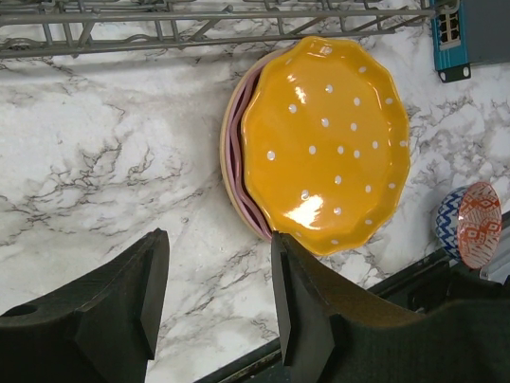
**Question:** Give the straight-line distance between the orange plate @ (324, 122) and the tool tip. Tell me briefly.
**Answer:** It's 233 mm.

**Question:** Need the left-right offset of the rack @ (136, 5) wrt the fingertips. Tell me briefly.
**Answer:** For the rack: 73 mm to the left.

**Question:** At what distance from the camera does the rack appear? Tell me briefly.
**Answer:** 298 mm.

